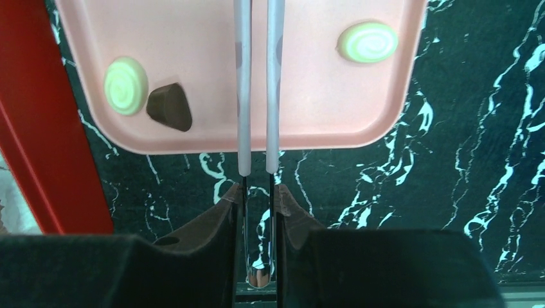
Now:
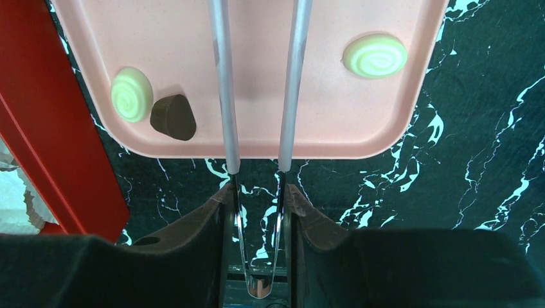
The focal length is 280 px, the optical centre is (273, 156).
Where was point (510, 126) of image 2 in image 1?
[491, 111]
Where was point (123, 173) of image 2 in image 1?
[109, 178]
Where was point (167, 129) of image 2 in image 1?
[166, 116]
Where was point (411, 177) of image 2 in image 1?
[406, 169]
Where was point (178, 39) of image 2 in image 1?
[177, 27]
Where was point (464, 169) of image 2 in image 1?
[454, 157]
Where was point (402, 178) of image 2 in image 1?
[397, 170]
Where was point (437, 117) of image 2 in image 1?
[426, 104]
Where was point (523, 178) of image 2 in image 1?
[507, 165]
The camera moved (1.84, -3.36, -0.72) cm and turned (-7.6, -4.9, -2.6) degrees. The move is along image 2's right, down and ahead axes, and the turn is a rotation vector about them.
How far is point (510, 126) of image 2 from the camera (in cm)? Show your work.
In image 1: (491, 111)
Lens distortion: small
Corrected for the turn = (491, 111) rotated by (7.6, 4.9, 2.6) degrees = (543, 79)
Shift in y = 79 - 126 = -47 px
Pixels from centre = 79 - 156 = -77 px
Depth = (focal length × move down - pixels from centre × move ahead) / shift = (280 × (-3.36) - (-77) × (-0.72)) / (-47) = (-940.8 - 55.44) / (-47) = -996.24 / (-47) = 21.2 cm
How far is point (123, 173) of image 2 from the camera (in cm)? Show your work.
In image 1: (109, 178)
Lens distortion: small
Corrected for the turn = (109, 178) rotated by (7.6, 4.9, 2.6) degrees = (140, 134)
Shift in y = 134 - 173 = -39 px
Pixels from centre = 134 - 156 = -22 px
Depth = (focal length × move down - pixels from centre × move ahead) / shift = (280 × (-3.36) - (-22) × (-0.72)) / (-39) = (-940.8 - 15.84) / (-39) = -956.64 / (-39) = 24.5 cm
